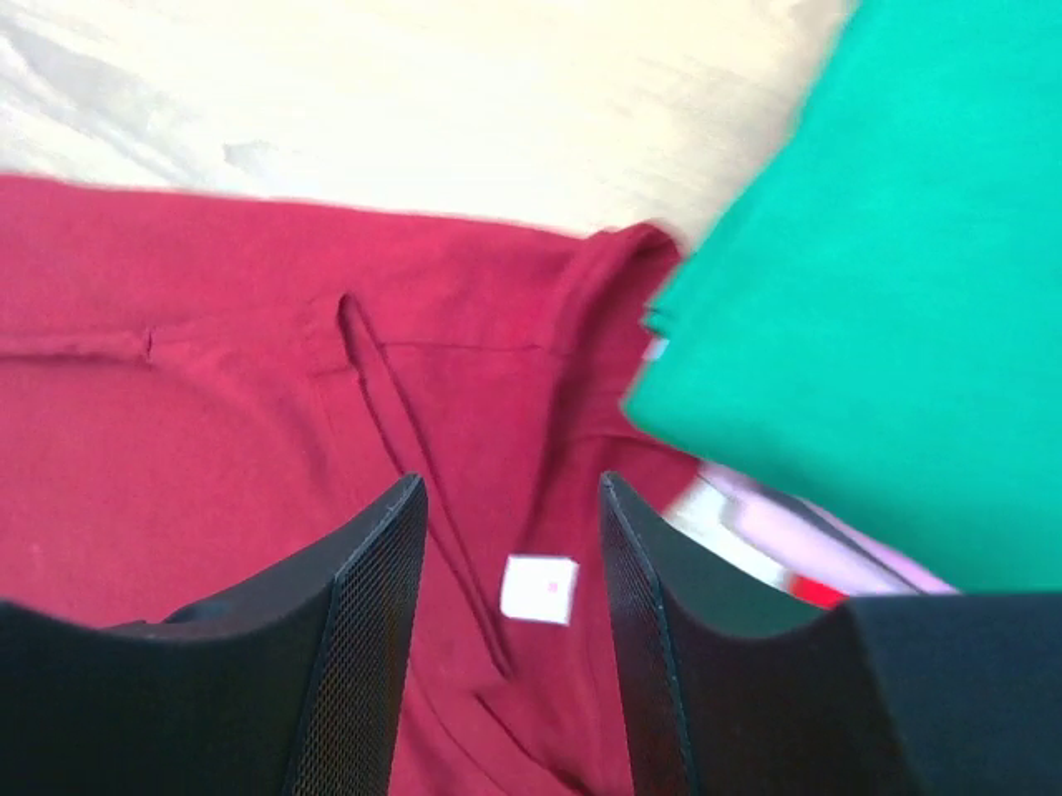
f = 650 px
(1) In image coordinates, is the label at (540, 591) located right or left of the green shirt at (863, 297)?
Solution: left
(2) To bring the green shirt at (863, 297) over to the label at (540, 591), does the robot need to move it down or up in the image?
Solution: down
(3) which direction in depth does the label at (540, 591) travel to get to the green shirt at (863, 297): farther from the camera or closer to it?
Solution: closer
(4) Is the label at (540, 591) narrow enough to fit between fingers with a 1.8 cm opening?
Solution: no
